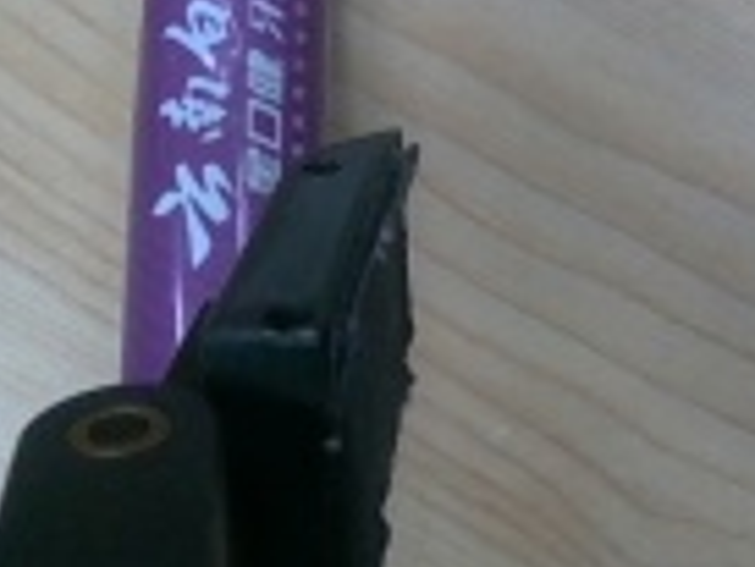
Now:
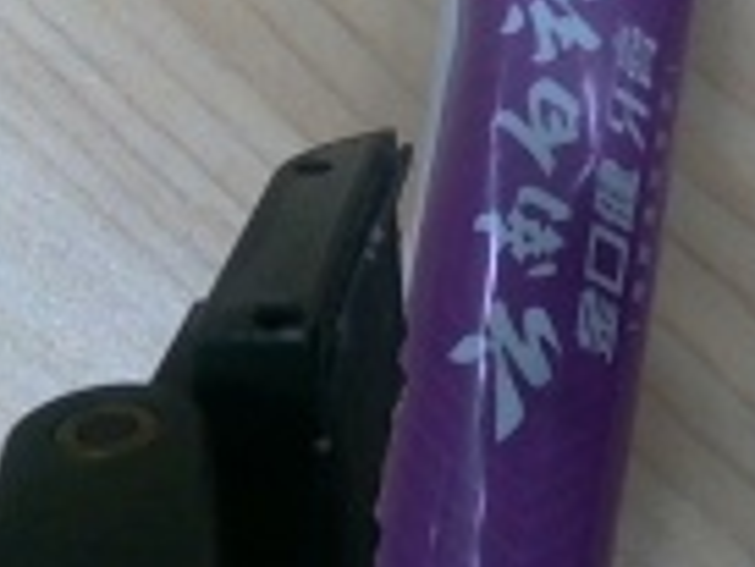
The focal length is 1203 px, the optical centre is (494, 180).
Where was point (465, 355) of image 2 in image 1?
[163, 208]
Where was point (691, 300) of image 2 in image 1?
hidden
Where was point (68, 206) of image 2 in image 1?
out of view
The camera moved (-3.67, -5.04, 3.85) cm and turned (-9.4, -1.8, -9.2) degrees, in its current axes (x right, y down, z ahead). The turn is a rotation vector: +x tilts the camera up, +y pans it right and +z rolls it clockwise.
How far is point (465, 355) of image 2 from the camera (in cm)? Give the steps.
In image 1: (163, 208)
Lens distortion: small
With the camera's turn undone = (163, 208) rotated by (9.4, 1.8, 9.2) degrees = (215, -40)
Disparity in y = -40 - 355 = -395 px
Pixels from centre = -40 - 180 = -220 px
Depth = (focal length * move down - pixels from centre * move ahead) / disparity = (1203 * (-5.04) - (-220) * 3.85) / (-395) = (-6063.12 - (-847)) / (-395) = -5216.12 / (-395) = 13.2 cm
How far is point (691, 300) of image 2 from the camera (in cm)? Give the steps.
In image 1: hidden, so can't triangulate
Depth by eye: about 16.1 cm
